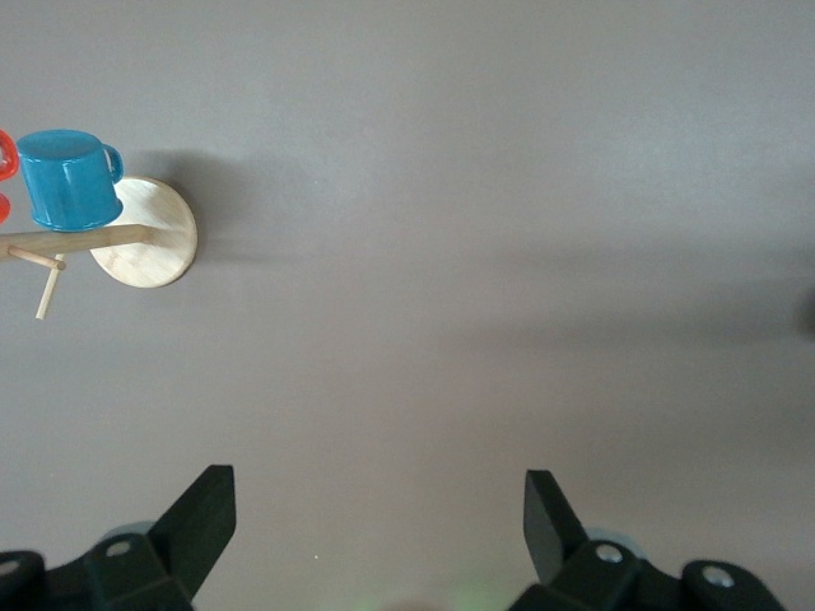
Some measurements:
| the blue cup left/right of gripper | left |
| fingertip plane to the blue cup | 27.1 cm |
